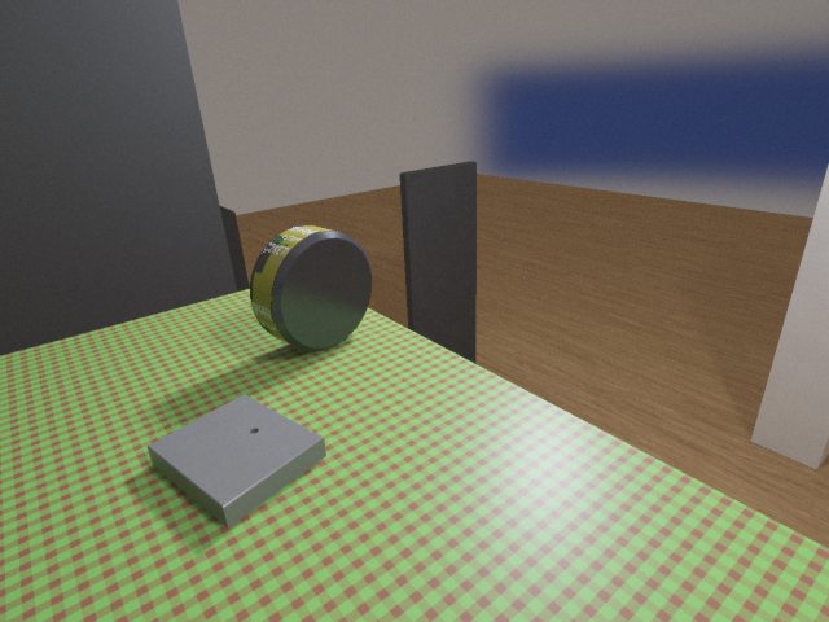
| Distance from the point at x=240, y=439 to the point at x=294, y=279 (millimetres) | 109 |
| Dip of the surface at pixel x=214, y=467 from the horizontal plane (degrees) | 0 |
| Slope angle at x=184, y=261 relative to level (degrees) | 90 |
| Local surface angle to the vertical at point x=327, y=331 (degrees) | 0 |
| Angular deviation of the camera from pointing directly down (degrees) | 66 |
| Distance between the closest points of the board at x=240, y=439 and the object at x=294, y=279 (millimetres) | 50 |
